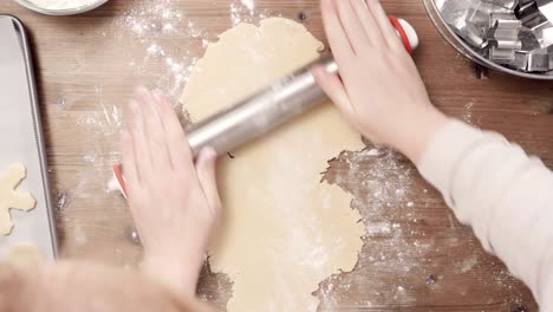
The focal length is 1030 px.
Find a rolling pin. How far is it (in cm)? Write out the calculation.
Location: (267, 106)
Edges: (109, 187), (414, 31)
Size in the image = √((414 - 109)² + (187 - 31)²) = 343 px
Real size ≈ 39.0 cm
Depth = focal length × real size / size in the image = 1030 × 39.0 / 343 = 117.1 cm
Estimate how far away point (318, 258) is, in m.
1.206
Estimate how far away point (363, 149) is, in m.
1.214
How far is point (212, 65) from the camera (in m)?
1.206
